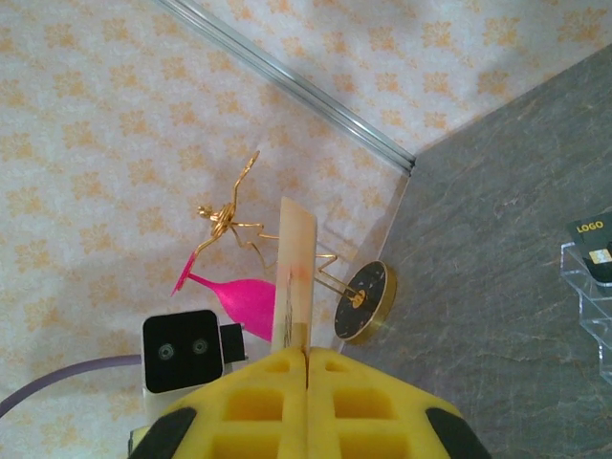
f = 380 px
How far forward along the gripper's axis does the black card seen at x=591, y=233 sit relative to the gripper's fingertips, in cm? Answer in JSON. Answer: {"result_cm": 14.3}
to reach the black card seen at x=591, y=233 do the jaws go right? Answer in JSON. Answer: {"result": true}
